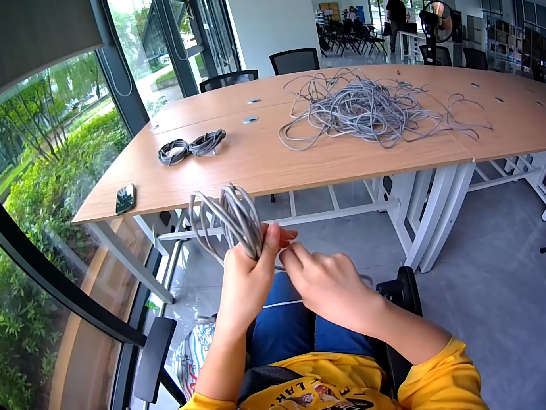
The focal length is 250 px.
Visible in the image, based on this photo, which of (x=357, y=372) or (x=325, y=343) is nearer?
(x=357, y=372)

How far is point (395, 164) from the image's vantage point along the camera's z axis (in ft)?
2.08

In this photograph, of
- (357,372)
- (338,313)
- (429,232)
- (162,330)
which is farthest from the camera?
(429,232)

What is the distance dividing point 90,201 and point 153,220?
41.6 cm

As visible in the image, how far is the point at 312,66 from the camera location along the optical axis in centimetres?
207.8

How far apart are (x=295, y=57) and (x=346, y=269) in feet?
7.47

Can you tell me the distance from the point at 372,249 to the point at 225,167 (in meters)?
1.06

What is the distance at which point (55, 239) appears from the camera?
0.99m

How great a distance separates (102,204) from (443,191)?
1.23m

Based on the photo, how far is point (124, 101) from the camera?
1.20 metres

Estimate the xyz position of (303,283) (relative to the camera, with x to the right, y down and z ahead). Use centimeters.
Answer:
(3.2, 8.3, 24.8)

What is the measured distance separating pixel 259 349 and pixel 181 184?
20.74 inches

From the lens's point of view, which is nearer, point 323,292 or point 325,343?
point 323,292

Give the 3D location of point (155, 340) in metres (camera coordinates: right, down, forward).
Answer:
(-0.275, 0.327, 0.470)

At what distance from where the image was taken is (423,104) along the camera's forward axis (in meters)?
0.82

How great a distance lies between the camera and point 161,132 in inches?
43.93

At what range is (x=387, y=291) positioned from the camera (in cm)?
50.9

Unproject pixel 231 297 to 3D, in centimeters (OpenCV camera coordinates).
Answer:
(-4.2, 9.7, 23.9)

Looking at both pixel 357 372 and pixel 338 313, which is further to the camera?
pixel 357 372

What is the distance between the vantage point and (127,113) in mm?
1251

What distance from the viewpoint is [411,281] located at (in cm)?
48.1

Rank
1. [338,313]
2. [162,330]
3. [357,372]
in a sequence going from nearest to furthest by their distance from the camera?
[338,313] < [357,372] < [162,330]

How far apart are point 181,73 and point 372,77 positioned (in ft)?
6.23
